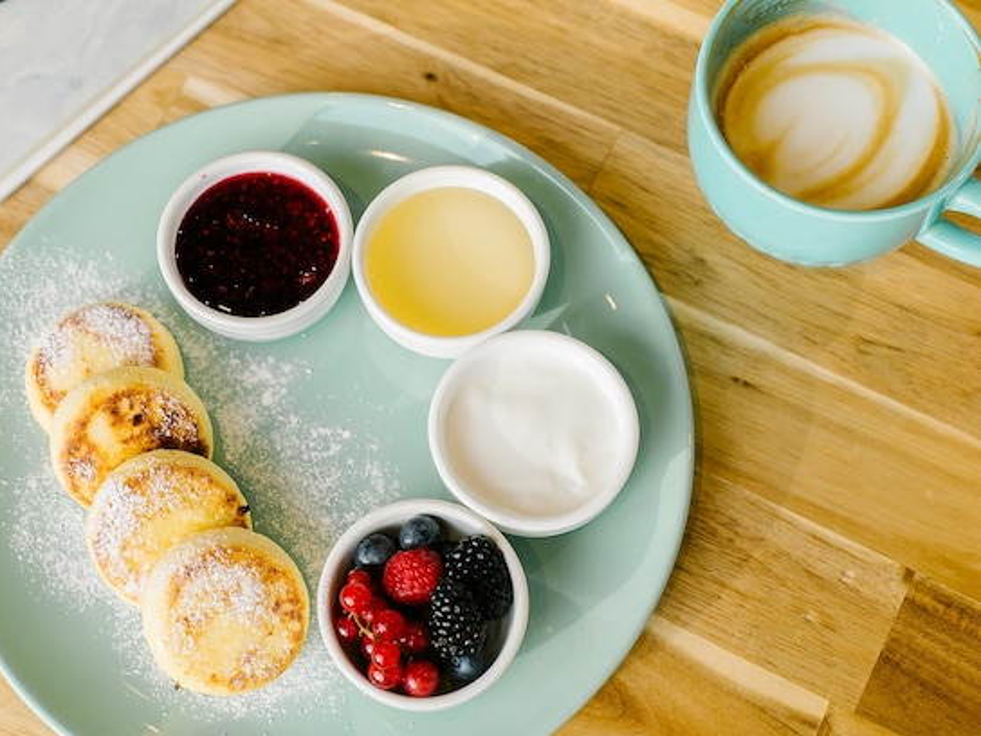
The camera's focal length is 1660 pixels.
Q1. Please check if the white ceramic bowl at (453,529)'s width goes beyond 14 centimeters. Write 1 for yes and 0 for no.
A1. 0

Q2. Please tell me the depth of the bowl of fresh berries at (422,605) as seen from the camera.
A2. Approx. 57.2 centimeters.

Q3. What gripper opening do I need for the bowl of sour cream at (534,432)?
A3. Approx. 7.6 centimeters.

